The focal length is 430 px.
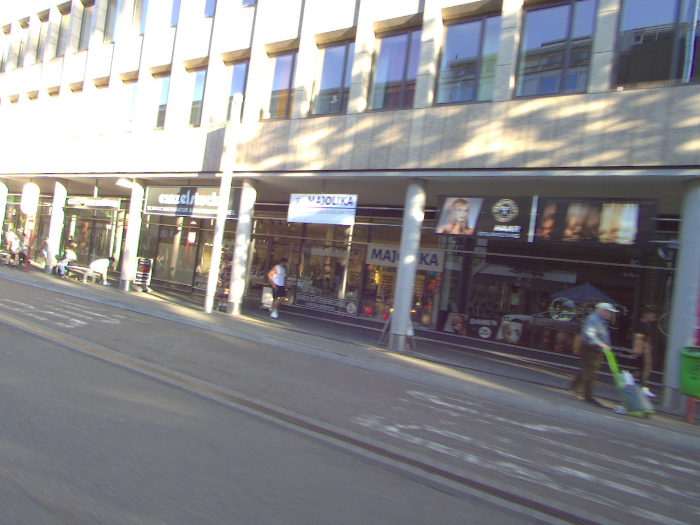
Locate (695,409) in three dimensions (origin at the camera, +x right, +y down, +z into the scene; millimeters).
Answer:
(5489, 2258, 7141)

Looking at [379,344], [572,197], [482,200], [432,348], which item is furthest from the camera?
[432,348]

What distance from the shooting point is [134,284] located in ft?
49.1

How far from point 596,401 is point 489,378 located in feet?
5.63

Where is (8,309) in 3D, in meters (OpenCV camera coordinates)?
(-7.38, 0.97, 8.90)

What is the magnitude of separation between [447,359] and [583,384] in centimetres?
279

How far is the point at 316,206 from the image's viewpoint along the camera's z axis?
37.2 feet

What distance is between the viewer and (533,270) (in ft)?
57.3

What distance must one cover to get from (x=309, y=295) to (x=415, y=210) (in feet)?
20.1

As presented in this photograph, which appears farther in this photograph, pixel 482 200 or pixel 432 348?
pixel 432 348

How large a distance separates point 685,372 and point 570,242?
2.82m

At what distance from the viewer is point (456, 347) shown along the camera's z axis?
1208 cm

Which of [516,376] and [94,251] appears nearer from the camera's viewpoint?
[516,376]

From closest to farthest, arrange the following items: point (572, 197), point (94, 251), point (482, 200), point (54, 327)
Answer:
point (54, 327) → point (572, 197) → point (482, 200) → point (94, 251)

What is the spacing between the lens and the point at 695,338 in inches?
296

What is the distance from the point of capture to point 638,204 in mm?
8182

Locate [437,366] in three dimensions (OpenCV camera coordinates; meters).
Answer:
(1.68, 1.94, 8.41)

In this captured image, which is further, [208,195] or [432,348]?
[208,195]

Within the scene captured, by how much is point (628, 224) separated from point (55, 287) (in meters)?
14.9

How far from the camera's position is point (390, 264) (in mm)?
13640

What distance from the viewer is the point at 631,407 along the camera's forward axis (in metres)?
6.44

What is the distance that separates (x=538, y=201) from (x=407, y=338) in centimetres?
390

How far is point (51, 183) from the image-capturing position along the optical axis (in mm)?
18650
